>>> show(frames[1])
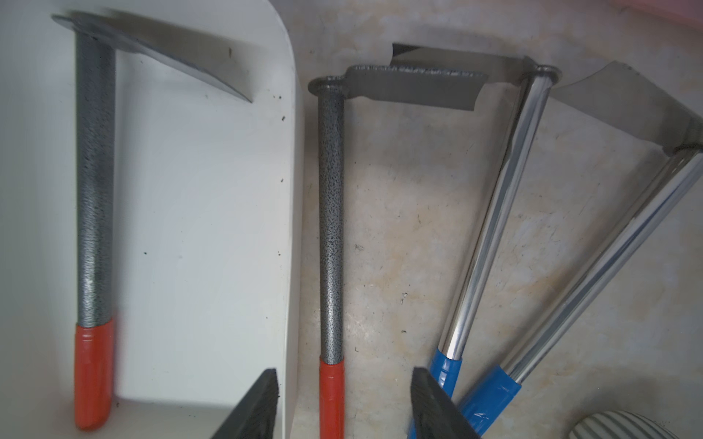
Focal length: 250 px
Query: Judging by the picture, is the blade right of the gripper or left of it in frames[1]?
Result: left
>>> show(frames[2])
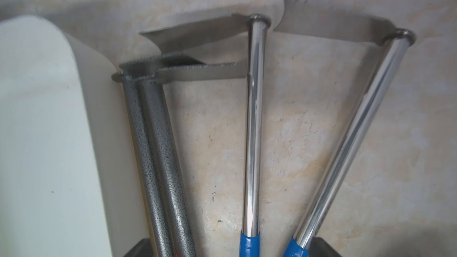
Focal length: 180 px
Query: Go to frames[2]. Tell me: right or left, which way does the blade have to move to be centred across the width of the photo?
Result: left
